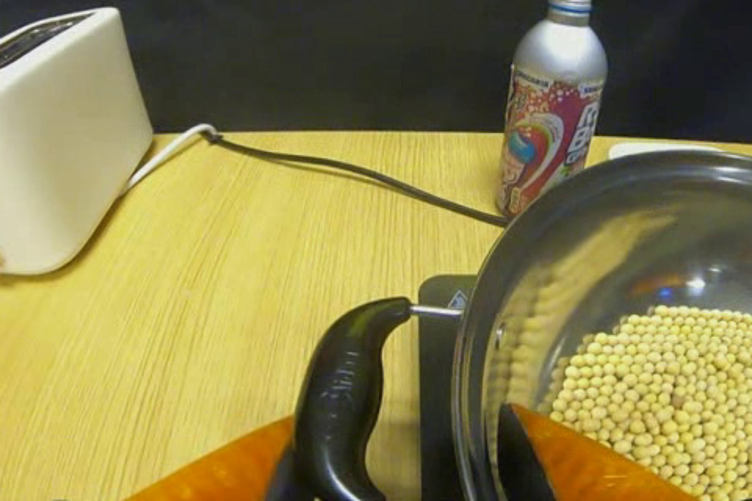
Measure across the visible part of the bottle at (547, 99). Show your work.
True span ≈ 5.7 cm
Edges: (507, 94), (599, 106)
Span in the image = √((599 - 507)² + (106 - 94)²) = 93 px
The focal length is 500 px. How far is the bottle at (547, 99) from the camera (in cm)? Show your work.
Distance from the camera = focal length · true span / span in the image = 500 · 5.7 / 93 = 30.6 cm
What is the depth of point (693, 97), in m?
0.559
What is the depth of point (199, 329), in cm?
25.9
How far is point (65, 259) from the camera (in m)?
0.283
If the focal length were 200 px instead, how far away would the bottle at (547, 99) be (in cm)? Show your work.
Distance from the camera = focal length · true span / span in the image = 200 · 5.7 / 93 = 12.3 cm
